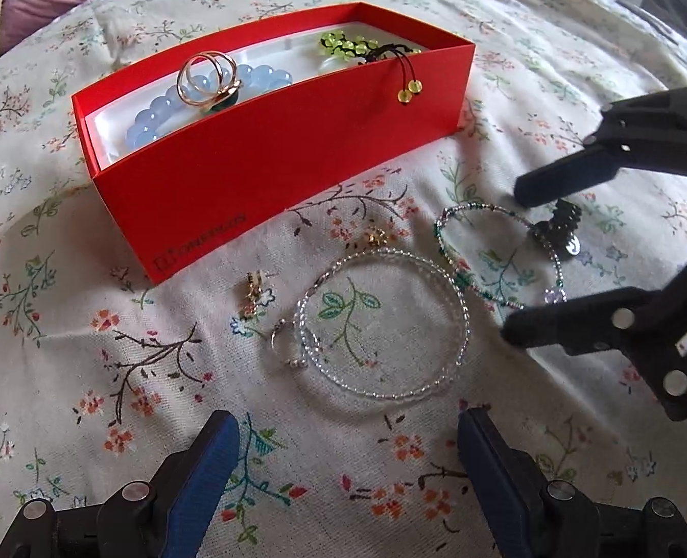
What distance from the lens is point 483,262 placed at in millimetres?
151

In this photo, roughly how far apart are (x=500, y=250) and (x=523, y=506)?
0.114 metres

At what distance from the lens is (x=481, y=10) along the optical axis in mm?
339

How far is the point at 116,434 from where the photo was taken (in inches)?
4.05

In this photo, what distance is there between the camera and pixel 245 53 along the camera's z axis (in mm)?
177

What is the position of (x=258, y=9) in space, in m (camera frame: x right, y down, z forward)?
(-0.086, -0.276, 0.302)

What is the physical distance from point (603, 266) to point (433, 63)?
12.6 cm

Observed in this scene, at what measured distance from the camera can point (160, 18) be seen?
27.7cm

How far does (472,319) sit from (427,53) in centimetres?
11.8

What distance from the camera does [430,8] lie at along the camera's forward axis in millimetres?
325

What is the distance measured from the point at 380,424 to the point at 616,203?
0.608ft

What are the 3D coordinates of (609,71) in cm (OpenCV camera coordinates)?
(28.7, -23.7, 28.6)

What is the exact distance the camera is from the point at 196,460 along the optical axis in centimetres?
8.2

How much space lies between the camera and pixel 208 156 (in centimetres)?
11.8

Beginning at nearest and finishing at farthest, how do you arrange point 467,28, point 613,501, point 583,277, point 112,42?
point 613,501 → point 583,277 → point 112,42 → point 467,28

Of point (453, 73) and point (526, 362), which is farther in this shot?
point (453, 73)
